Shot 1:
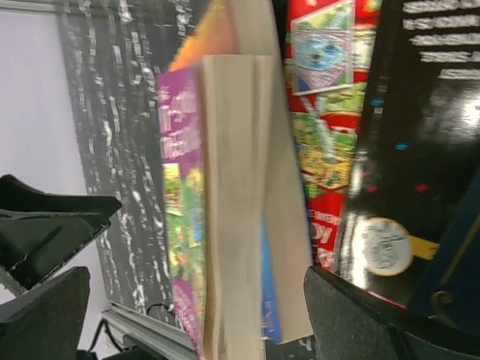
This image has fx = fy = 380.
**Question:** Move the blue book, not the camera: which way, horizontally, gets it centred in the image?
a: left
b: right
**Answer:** a: left

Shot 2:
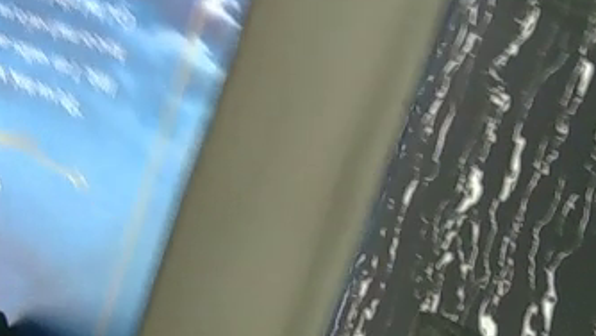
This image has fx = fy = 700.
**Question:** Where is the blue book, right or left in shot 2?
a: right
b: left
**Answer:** b: left

